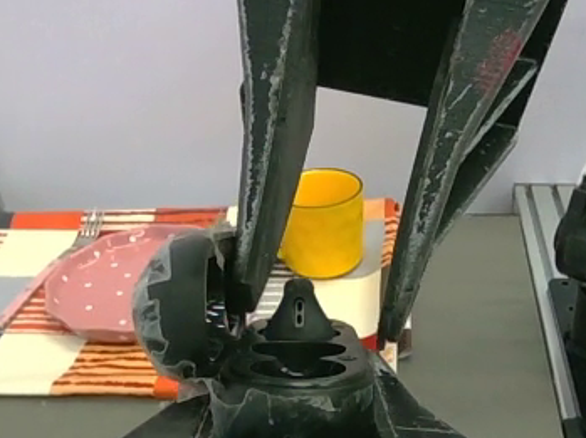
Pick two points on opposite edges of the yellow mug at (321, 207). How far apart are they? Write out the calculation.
True size ≈ 11.5 cm
Opposite edges: (321, 168), (321, 277)
Apparent size = 277 − 168 = 109 px
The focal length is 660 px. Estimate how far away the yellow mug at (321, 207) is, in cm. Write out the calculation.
Depth = focal length × true size ÷ apparent size = 660 × 11.5 ÷ 109 = 69.6 cm
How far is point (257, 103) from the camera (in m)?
0.137
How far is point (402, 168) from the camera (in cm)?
81.1
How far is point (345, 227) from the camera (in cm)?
64.1
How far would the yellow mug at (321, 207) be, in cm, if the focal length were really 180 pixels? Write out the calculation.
Depth = focal length × true size ÷ apparent size = 180 × 11.5 ÷ 109 = 19.0 cm
